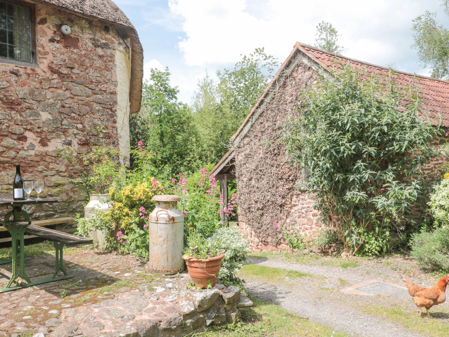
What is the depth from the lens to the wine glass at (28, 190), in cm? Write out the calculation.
Opposite edges: (29, 181), (28, 199)
Actual size across the line of sight ≈ 21.2 cm
Size in the image = √((29 − 28)² + (199 − 181)²) = 18 px
Focal length ≈ 340 px
Distance from the camera = focal length × actual size ÷ size in the image = 340 × 21.2 ÷ 18 = 400.4 cm
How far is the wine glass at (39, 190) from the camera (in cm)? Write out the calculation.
Opposite edges: (39, 181), (39, 198)
Actual size across the line of sight ≈ 21.6 cm
Size in the image = 198 − 181 = 17 px
Distance from the camera = focal length × actual size ÷ size in the image = 340 × 21.6 ÷ 17 = 432.0 cm
